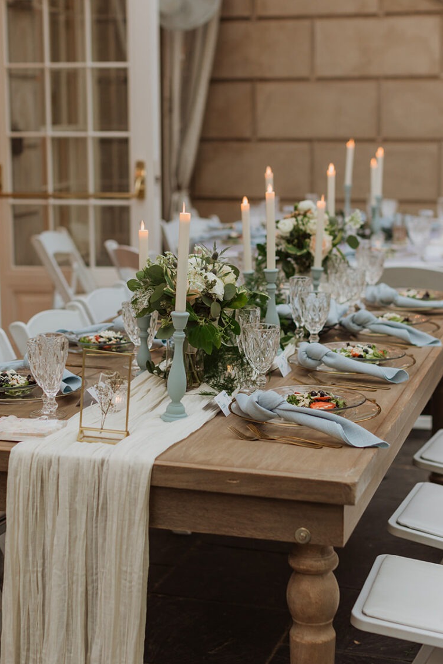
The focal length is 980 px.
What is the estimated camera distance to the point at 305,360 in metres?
2.59

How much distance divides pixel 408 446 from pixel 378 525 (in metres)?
1.07

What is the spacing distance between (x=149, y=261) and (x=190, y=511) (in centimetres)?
64

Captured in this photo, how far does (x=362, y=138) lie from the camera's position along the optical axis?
7.50 metres

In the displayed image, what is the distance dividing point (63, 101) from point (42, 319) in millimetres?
2989

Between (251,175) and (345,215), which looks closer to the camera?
(345,215)

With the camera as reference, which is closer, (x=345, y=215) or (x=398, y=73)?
(x=345, y=215)

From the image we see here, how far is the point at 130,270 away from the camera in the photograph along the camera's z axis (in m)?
4.98

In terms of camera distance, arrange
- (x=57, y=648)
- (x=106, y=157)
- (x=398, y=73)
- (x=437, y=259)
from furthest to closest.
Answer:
(x=398, y=73), (x=106, y=157), (x=437, y=259), (x=57, y=648)

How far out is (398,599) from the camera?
207cm

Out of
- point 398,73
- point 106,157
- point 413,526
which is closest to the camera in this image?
point 413,526

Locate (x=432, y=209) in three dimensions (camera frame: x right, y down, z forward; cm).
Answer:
(161, -94, 752)

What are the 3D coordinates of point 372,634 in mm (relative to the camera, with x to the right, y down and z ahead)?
(440, 885, 2918)

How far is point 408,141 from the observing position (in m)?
7.40

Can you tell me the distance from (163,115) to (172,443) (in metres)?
5.86

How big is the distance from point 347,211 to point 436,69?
2.82m

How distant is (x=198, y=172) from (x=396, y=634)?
6189mm

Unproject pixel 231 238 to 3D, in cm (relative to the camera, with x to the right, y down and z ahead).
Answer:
(5, -50, 528)

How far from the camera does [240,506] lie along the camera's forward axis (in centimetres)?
188

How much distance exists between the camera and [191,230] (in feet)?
19.3

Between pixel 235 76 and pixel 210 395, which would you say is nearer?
pixel 210 395

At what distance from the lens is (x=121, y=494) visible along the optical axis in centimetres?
192

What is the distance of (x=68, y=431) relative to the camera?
207 centimetres
